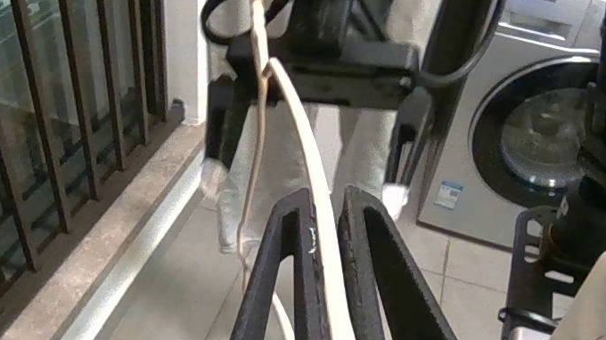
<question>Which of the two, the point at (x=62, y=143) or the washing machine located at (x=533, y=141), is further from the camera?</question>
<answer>The washing machine located at (x=533, y=141).</answer>
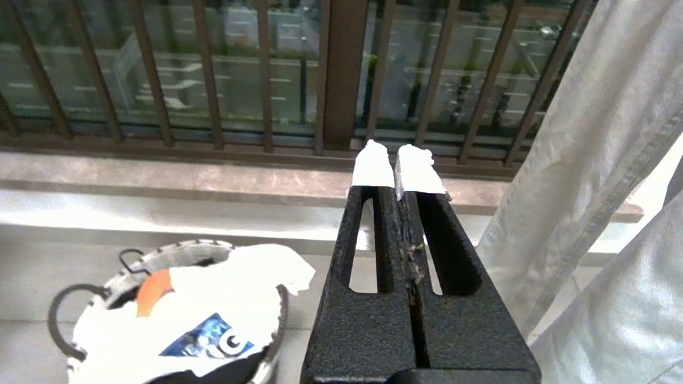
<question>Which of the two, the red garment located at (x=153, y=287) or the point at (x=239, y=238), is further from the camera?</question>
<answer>The point at (x=239, y=238).</answer>
